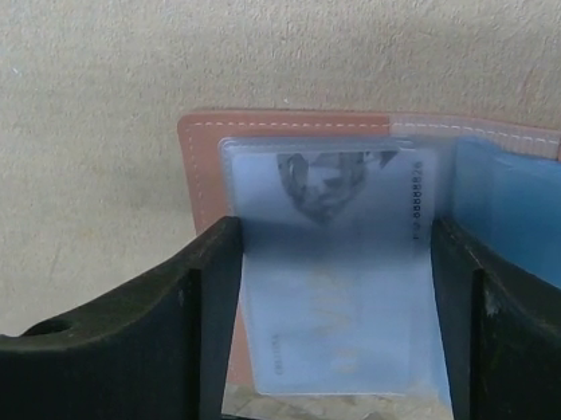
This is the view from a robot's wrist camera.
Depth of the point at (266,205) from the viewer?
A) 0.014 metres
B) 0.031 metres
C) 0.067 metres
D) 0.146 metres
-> D) 0.146 metres
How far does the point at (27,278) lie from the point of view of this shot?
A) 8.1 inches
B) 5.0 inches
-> A) 8.1 inches
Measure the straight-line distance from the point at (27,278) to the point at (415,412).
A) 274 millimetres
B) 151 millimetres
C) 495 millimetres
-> B) 151 millimetres
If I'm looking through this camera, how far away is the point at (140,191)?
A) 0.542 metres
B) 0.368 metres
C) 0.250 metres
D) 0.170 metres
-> D) 0.170 metres
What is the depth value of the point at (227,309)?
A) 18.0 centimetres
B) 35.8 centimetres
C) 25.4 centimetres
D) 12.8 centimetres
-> D) 12.8 centimetres
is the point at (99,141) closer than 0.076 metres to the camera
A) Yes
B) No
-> B) No
